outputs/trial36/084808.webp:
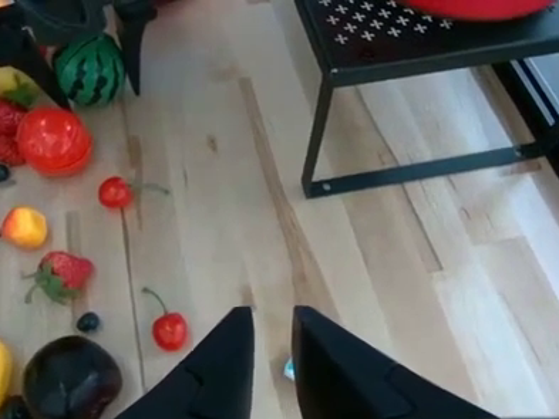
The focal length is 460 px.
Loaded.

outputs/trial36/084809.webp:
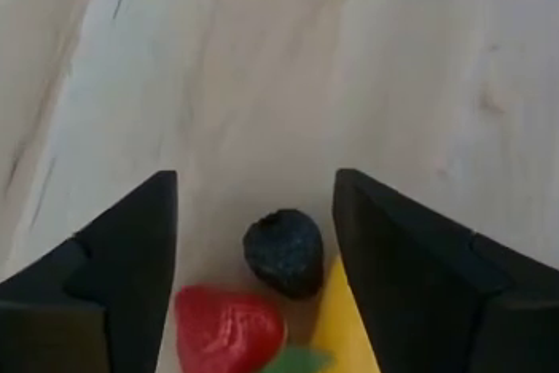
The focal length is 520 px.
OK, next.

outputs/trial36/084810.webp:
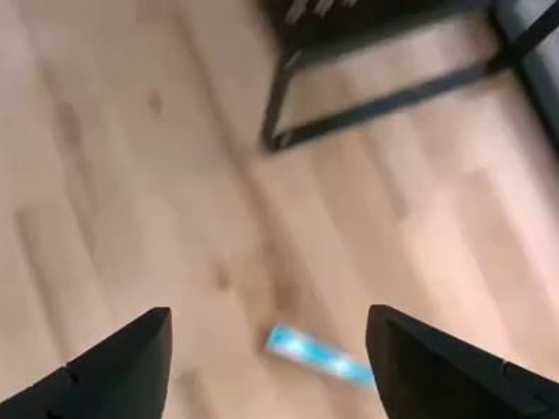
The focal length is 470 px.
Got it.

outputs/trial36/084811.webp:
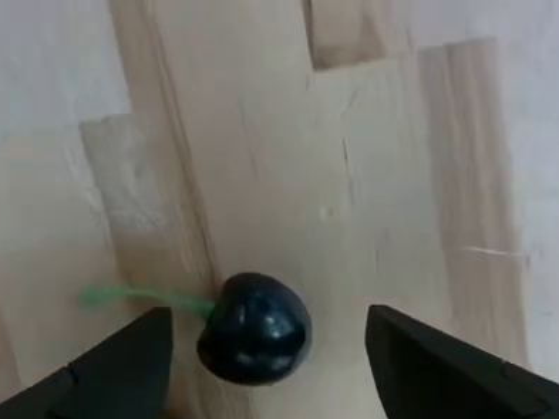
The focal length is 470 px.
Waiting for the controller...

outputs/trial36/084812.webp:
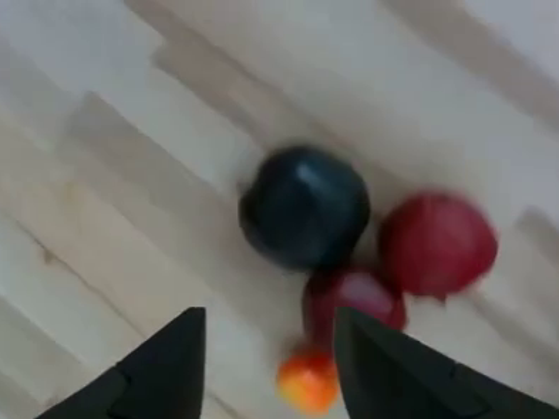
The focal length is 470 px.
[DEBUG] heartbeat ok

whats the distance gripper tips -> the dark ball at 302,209 Distance is 9.0 centimetres.
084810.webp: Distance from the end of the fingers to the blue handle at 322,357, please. 22.6 centimetres away.
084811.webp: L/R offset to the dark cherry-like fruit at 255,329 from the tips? That's 0.6 centimetres left.
